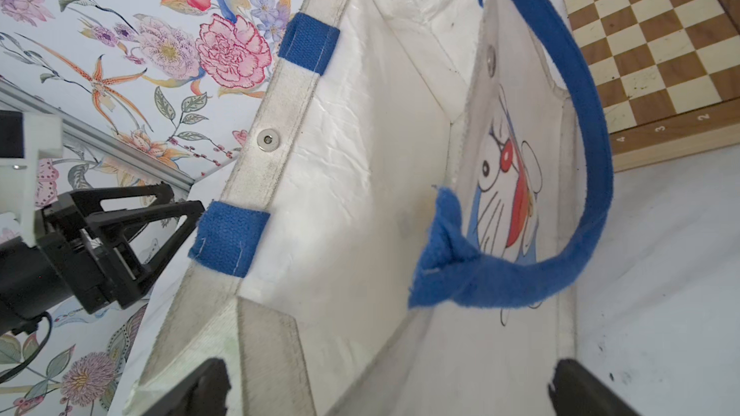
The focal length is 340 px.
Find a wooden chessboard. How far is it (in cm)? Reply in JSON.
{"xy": [704, 80], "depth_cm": 25.5}
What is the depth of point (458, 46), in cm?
28.7
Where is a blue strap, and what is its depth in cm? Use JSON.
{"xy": [310, 38], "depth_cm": 24.8}
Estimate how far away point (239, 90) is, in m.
0.68
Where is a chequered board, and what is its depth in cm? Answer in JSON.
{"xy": [670, 59], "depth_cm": 27.6}
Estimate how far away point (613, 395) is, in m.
0.08
